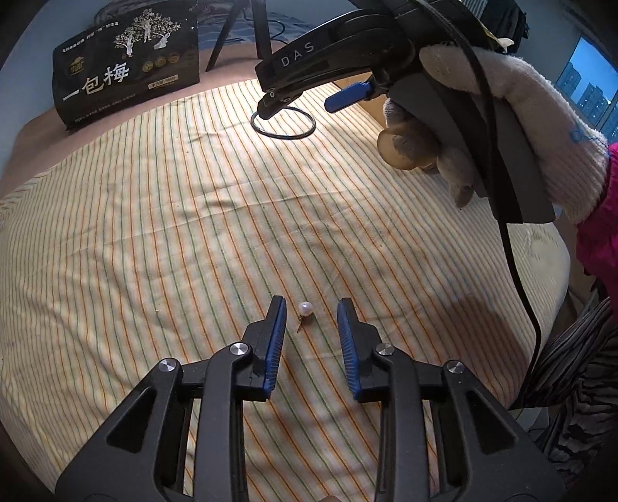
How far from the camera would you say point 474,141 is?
0.095 metres

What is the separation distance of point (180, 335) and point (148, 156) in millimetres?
168

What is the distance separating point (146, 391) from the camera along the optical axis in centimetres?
5.2

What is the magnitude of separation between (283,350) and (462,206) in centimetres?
14.6

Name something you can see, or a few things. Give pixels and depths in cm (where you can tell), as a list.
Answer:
- bangle (283,124)
- small pearl earring (304,310): 13.4 cm
- pink sleeve (599,239)
- striped cloth (155,232): 14.4 cm

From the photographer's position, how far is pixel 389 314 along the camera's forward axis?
0.147 meters

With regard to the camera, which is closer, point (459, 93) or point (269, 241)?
point (459, 93)

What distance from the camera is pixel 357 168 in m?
0.209

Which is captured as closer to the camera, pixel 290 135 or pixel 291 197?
pixel 291 197

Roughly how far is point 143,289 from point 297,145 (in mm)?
178

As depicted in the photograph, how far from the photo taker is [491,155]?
8.8cm

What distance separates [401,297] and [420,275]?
0.090 ft

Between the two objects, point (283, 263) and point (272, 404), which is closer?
point (272, 404)

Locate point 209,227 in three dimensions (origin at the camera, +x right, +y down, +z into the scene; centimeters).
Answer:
(-6.9, -1.1, 15.4)

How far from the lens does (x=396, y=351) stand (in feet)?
0.246

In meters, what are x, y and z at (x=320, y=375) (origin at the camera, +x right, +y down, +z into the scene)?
(0.006, 0.076, 0.122)

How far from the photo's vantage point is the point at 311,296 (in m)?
0.145

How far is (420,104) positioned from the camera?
0.349 feet
